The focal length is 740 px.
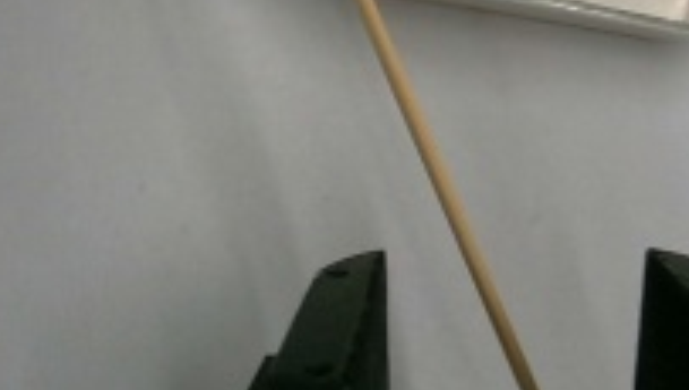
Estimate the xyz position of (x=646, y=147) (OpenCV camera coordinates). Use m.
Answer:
(0.080, -0.013, 0.187)

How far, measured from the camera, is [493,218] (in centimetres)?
15.6

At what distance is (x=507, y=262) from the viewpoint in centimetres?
15.4

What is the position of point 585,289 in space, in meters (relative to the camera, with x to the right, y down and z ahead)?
(0.056, 0.022, 0.163)

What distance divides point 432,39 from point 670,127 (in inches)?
3.12

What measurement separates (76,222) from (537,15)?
0.106 metres

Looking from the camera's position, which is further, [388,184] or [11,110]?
[388,184]

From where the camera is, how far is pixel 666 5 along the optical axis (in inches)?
7.96

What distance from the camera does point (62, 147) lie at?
0.390 feet

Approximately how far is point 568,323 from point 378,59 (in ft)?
0.231

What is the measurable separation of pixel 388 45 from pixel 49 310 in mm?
74

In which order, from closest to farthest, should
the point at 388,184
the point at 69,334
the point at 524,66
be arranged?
the point at 69,334
the point at 388,184
the point at 524,66

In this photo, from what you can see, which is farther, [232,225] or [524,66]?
[524,66]

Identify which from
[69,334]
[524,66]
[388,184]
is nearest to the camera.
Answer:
[69,334]

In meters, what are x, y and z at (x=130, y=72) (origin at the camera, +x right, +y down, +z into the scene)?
(-0.034, -0.019, 0.127)

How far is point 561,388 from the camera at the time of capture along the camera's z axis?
0.499 ft

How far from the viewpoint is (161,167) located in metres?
0.125

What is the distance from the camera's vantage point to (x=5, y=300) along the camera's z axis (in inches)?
4.30

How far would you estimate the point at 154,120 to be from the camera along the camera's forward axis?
0.415 feet

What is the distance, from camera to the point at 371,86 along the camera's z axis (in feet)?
0.491

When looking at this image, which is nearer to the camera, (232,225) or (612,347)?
(232,225)

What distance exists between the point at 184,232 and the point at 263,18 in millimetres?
44

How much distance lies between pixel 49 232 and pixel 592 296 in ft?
0.369
